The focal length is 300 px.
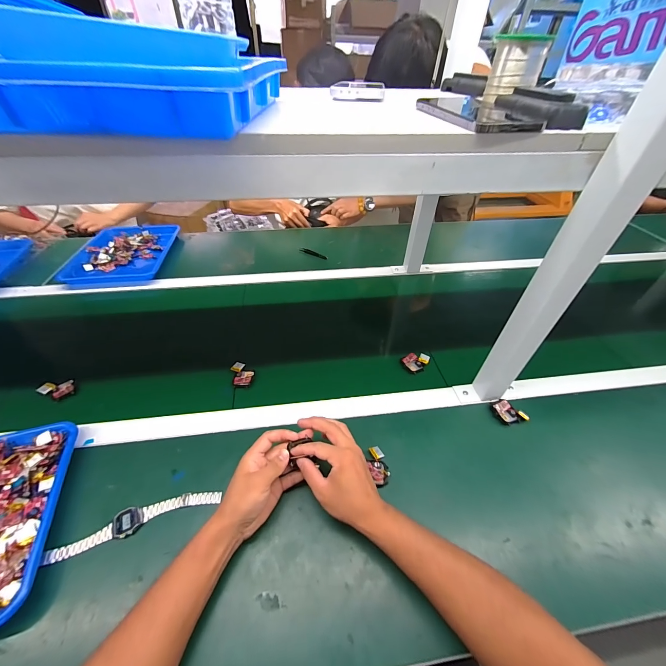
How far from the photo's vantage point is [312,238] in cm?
113.9

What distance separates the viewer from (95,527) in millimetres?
393

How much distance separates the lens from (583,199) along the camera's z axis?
0.33 metres

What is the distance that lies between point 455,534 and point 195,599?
12.68 inches

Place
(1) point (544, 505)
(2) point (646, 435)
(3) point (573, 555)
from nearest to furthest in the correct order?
1. (3) point (573, 555)
2. (1) point (544, 505)
3. (2) point (646, 435)

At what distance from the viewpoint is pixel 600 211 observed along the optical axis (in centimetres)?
31.4

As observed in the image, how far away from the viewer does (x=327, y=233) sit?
1137mm

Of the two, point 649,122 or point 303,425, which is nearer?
point 649,122

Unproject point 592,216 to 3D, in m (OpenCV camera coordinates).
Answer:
(0.282, -0.126, 0.322)

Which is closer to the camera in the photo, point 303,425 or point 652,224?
point 303,425

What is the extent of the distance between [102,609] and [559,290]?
66.7 cm

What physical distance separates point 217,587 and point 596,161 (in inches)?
25.07

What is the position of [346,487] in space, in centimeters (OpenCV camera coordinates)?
(1.6, 18.7, 35.7)

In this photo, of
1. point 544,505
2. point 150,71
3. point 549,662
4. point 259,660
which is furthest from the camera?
point 544,505

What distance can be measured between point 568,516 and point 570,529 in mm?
18

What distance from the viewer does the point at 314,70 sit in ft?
2.74

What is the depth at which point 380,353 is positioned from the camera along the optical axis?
1.16 meters

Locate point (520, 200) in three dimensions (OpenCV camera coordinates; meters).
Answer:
(1.492, -1.058, 2.360)

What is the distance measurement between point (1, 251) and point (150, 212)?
1253 millimetres

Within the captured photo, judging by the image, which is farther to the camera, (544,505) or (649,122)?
(544,505)

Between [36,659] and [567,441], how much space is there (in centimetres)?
74.8

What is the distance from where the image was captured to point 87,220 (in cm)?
106.5

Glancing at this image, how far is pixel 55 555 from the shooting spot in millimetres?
366
